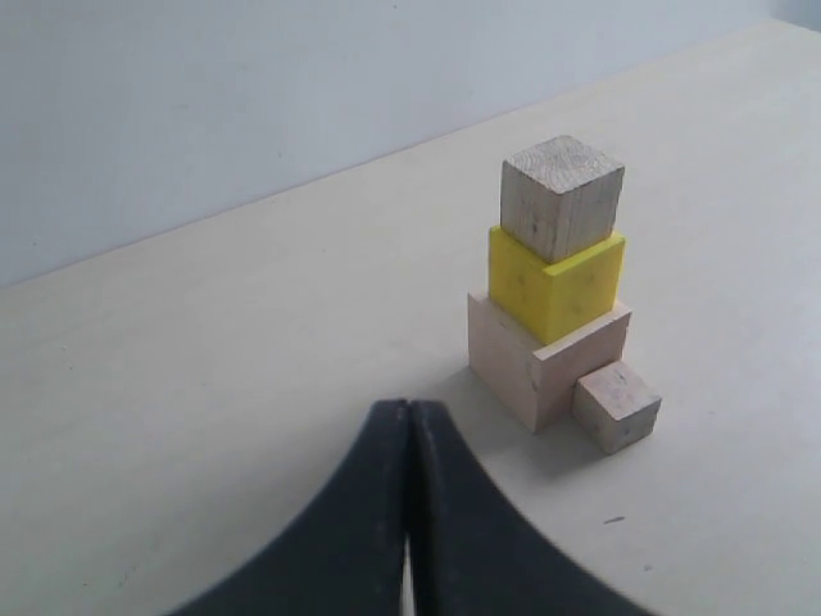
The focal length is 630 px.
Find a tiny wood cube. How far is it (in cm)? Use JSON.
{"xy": [617, 407], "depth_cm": 38.7}
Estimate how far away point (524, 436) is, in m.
0.415
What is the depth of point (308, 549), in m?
0.069
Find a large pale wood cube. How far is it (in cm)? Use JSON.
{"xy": [559, 185], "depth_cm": 31.8}
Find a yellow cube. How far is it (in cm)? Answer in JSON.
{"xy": [557, 298], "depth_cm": 35.2}
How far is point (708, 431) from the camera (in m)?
0.411
